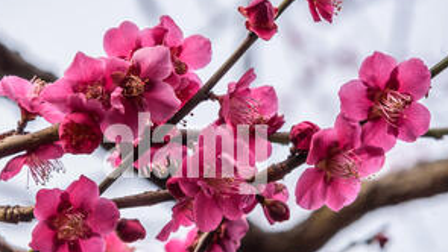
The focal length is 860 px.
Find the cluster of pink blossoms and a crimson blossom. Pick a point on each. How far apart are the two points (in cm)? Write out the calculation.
Cluster of pink blossoms: pixel (108, 93), depth ~ 21.1 cm
Crimson blossom: pixel (388, 100), depth ~ 22.5 cm
Difference in the image plane ~ 7.2 cm
Depth difference = 22.5 - 21.1 = 1.4 cm
Straight-line distance = sqrt(difference in the image plane**2 + depth difference**2) = sqrt(7.2**2 + 1.4**2) = 7.3 cm
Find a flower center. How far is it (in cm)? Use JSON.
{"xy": [392, 105], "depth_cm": 22.4}
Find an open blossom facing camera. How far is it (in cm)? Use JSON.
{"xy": [214, 179], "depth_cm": 21.6}
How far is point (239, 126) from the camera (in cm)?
21.8
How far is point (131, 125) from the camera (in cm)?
20.9
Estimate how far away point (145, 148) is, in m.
0.212
